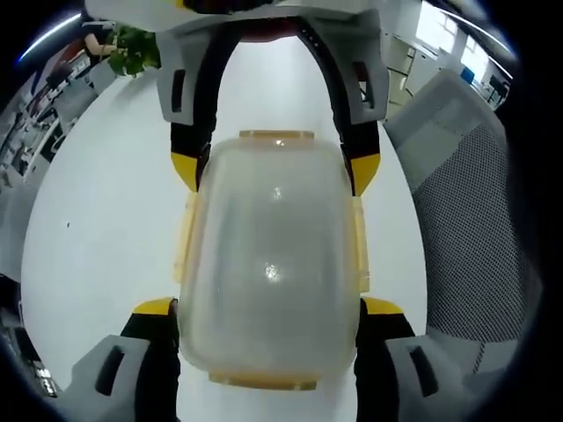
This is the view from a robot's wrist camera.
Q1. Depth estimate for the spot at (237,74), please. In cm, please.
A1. 33.8 cm from the camera.

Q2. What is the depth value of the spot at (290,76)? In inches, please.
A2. The spot at (290,76) sits about 12.7 in away.

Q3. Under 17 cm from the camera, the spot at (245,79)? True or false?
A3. false

